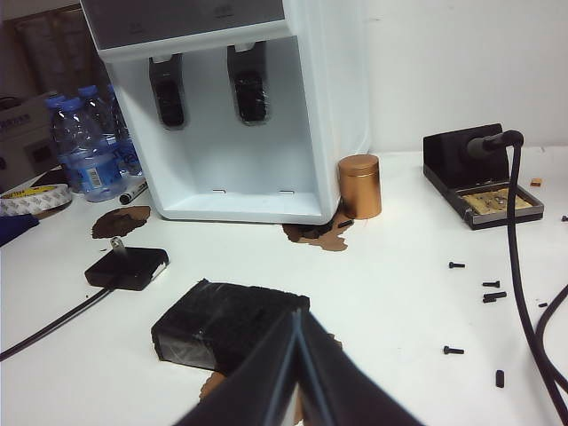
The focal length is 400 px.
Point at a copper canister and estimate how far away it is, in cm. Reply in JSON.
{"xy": [359, 186], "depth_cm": 45.3}
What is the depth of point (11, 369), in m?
0.35
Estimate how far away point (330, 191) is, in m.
0.45
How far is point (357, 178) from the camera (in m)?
0.45
